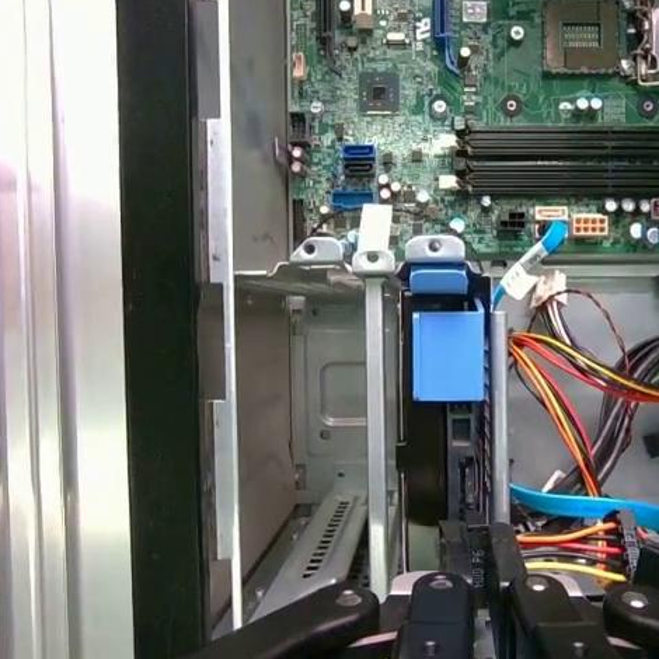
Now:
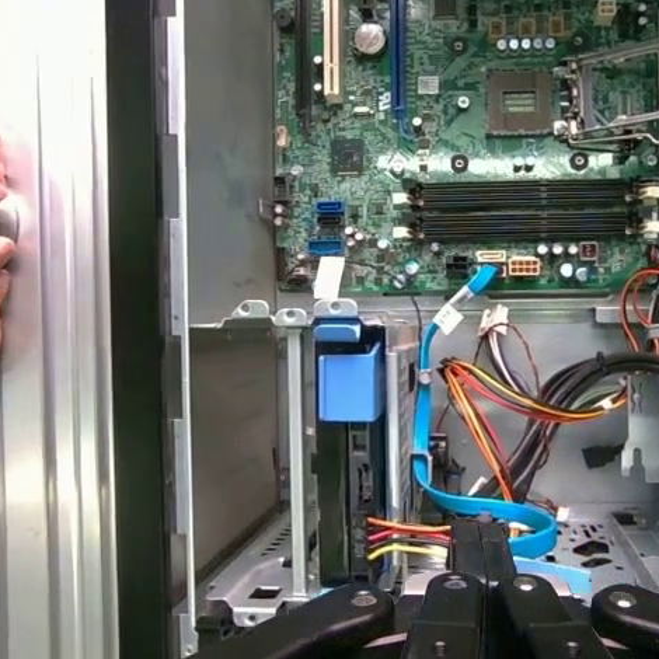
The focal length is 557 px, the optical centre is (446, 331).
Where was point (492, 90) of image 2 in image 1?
[550, 20]
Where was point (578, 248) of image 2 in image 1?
[650, 206]
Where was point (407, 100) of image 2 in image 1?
[450, 28]
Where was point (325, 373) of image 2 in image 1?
[421, 336]
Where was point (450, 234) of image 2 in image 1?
[503, 187]
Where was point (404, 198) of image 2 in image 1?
[452, 141]
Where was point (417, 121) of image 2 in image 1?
[465, 51]
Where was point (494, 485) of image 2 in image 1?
[573, 480]
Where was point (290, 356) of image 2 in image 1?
[369, 315]
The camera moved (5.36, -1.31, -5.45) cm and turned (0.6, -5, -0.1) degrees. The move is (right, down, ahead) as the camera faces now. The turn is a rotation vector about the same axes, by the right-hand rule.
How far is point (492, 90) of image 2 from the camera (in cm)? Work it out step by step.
Same point in image 1: (550, 20)
Lens distortion: small
Without the rotation = (550, 20) rotated by (-0.6, 5, 0.1) degrees = (601, 22)
Disparity in x = 601 - 492 = 109 px
Pixels from centre = 601 - 446 = 155 px
Depth = (focal length * move right - pixels from centre * move ahead) / disparity = (557 * 5.36 - 155 * (-5.45)) / 109 = (2985.52 - (-844.75)) / 109 = 3830.27 / 109 = 35.1 cm
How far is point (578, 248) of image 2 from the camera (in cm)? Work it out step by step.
Same point in image 1: (650, 206)
Lens distortion: small
Without the rotation = (650, 206) rotated by (-0.6, 5, 0.1) degrees = (707, 208)
Disparity in x = 707 - 578 = 129 px
Pixels from centre = 707 - 446 = 261 px
Depth = (focal length * move right - pixels from centre * move ahead) / disparity = (557 * 5.36 - 261 * (-5.45)) / 129 = (2985.52 - (-1422.45)) / 129 = 4407.97 / 129 = 34.2 cm
